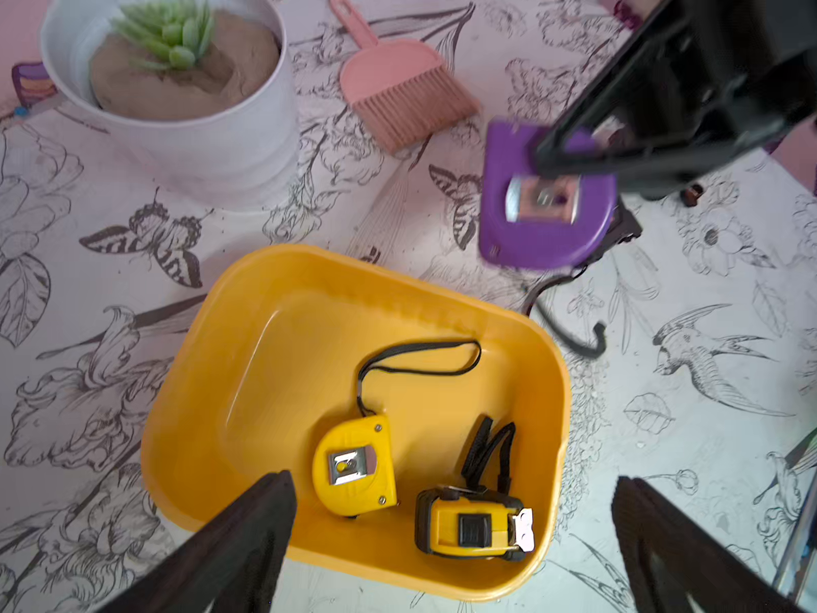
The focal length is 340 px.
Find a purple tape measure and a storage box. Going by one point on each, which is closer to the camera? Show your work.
Purple tape measure: at (544, 241), depth ≈ 16.7 cm
Storage box: at (235, 328), depth ≈ 24.0 cm
Comparison: 16.7 < 24.0
Answer: purple tape measure
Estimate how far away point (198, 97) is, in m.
0.208
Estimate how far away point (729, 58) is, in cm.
12.2
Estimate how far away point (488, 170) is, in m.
0.170
